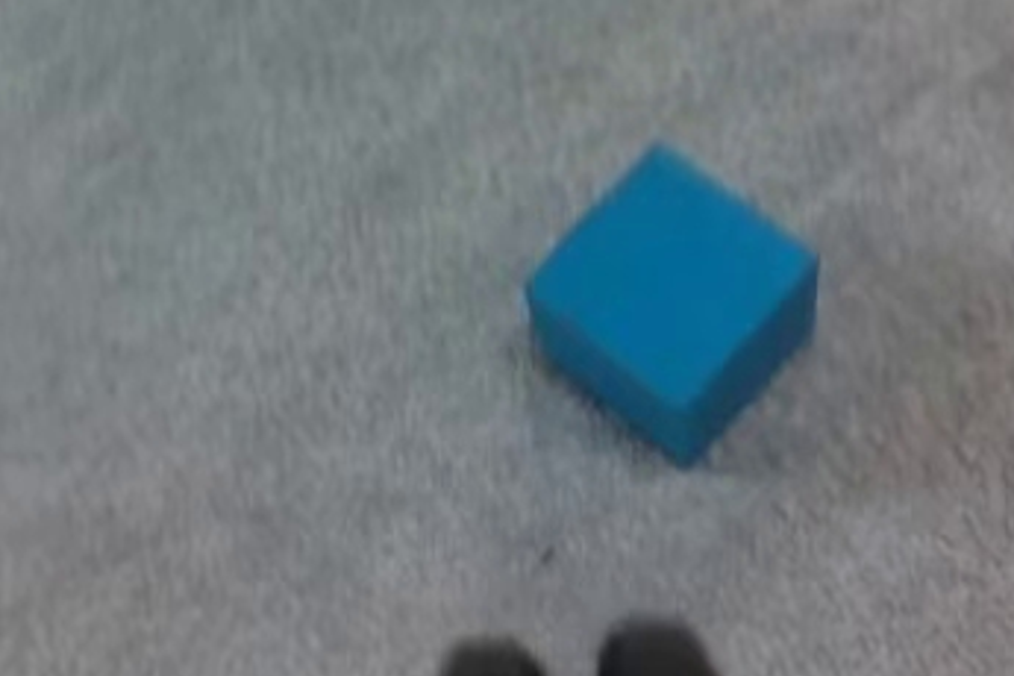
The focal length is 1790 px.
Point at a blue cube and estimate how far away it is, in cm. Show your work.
Position in the image: (668, 298)
Endpoints: (580, 219), (769, 382)
Size in pixels = sqrt((769 - 580)^2 + (382 - 219)^2) = 250 px
Real size ≈ 4.3 cm
Depth = focal length * real size / size in pixels = 1790 * 4.3 / 250 = 30.8 cm
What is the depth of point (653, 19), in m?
0.341
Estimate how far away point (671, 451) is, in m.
0.300
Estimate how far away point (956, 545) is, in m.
0.291
